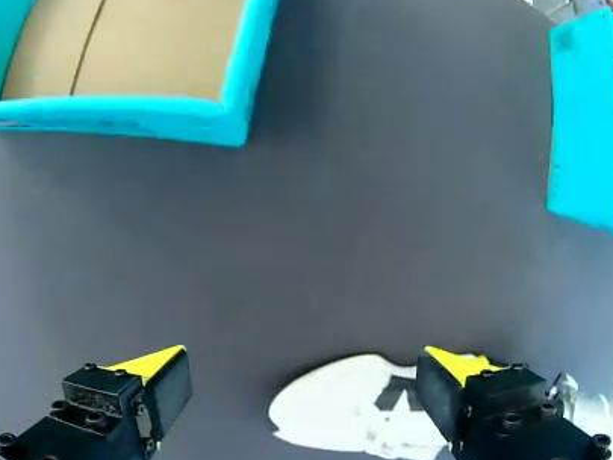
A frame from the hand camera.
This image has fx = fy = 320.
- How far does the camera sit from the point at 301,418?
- 29.9 cm or so.
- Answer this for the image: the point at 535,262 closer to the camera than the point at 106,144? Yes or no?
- No.
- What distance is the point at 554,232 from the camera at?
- The point at 554,232 sits about 37.3 cm away.
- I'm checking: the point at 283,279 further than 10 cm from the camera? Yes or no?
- Yes.
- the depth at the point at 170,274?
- About 31.8 cm from the camera.
